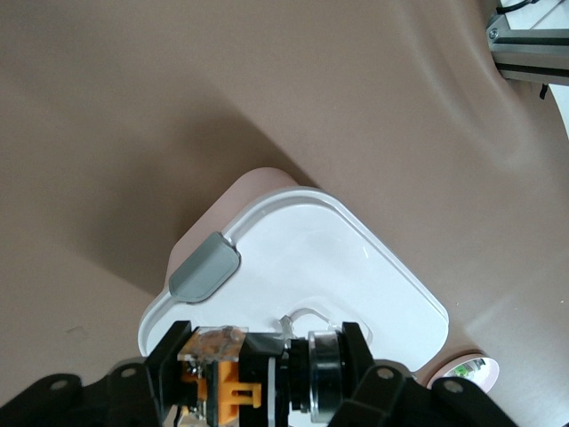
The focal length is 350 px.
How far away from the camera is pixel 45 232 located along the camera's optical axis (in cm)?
38.7

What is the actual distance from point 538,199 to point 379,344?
0.406 metres

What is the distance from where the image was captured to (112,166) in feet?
1.229

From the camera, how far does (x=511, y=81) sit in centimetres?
45.3

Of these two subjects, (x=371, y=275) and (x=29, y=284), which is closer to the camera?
(x=371, y=275)

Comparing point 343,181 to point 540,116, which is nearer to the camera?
point 343,181

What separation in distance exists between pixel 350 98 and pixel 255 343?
0.349 m

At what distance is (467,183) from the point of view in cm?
52.0

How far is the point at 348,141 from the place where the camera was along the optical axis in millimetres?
437

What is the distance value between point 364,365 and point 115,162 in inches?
13.79

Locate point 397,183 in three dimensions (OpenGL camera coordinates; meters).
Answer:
(0.156, 0.047, -0.486)

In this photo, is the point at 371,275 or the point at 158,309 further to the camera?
the point at 371,275

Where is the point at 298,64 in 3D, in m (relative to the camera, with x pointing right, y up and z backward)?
(0.012, 0.168, -0.378)

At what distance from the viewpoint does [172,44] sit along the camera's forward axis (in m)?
0.338

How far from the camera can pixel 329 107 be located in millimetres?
409

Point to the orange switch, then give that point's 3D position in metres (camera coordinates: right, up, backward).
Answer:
(233, 383), at (-0.019, -0.059, -0.121)

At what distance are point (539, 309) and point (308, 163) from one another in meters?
0.653

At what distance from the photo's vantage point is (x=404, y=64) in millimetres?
409
